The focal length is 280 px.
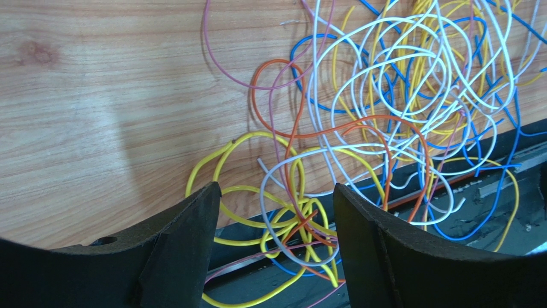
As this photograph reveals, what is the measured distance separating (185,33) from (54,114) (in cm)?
7.7

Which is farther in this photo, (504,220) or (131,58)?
(504,220)

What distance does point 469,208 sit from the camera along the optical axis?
270 millimetres

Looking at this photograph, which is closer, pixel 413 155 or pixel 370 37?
pixel 370 37

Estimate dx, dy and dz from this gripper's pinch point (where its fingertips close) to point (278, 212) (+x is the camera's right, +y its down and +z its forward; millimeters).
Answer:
(2, 17, 28)

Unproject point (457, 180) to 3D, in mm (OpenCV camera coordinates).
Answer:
(169, 22, 258)

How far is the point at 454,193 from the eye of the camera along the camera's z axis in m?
0.26

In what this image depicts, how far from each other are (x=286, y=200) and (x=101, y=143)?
11.6 cm

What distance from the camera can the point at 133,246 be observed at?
0.217 ft

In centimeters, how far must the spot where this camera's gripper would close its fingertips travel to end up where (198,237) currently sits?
5.3

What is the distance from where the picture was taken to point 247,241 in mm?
179

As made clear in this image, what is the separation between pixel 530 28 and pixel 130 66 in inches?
12.76

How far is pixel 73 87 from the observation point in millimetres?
136

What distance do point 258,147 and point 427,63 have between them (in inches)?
5.78

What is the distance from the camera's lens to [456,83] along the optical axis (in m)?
0.23

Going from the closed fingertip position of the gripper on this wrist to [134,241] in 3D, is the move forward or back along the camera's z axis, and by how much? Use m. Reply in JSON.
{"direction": "back", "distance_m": 0.077}

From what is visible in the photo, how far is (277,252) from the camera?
19.8 centimetres

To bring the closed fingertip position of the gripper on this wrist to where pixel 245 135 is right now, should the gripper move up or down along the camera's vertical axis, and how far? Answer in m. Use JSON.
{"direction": "up", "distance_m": 0.032}

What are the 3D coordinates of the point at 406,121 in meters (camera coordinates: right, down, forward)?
(0.092, -0.025, 0.197)

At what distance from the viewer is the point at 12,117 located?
130mm

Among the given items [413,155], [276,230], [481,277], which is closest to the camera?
[481,277]

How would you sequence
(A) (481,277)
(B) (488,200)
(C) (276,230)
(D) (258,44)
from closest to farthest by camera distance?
(A) (481,277)
(D) (258,44)
(C) (276,230)
(B) (488,200)

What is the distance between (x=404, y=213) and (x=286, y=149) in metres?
0.13

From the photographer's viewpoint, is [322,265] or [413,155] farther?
[413,155]

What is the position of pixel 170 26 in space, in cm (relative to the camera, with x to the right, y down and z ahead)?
(-5.7, -6.9, 14.7)

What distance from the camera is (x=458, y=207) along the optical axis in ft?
0.85

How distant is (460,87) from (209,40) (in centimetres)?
20.6
